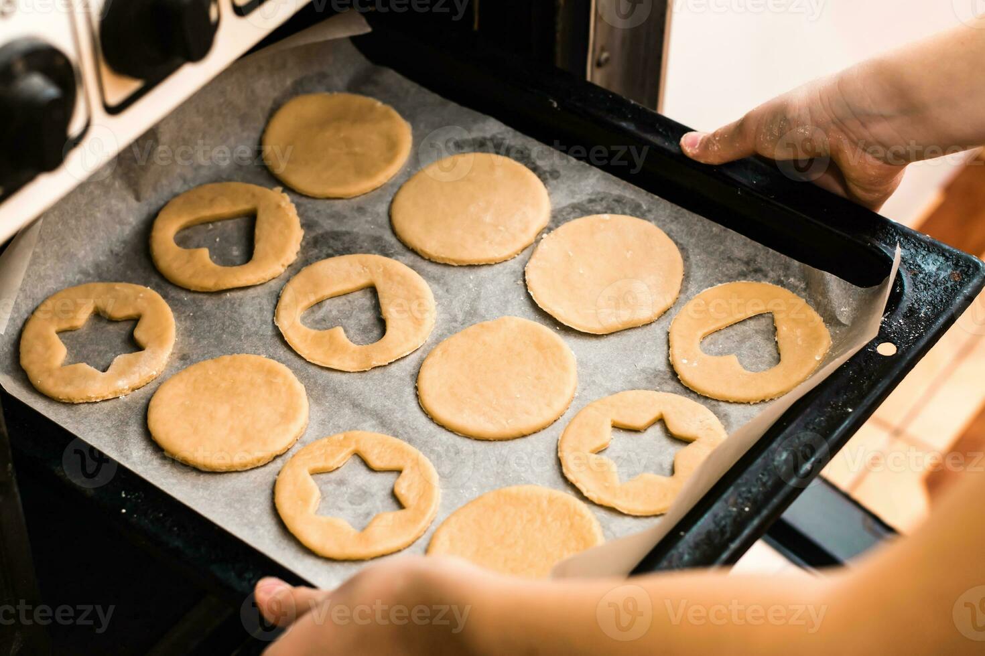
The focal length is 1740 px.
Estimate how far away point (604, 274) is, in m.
0.747
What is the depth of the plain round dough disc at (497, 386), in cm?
71.2
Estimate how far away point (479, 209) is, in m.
0.770
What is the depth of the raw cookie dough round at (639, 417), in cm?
68.7
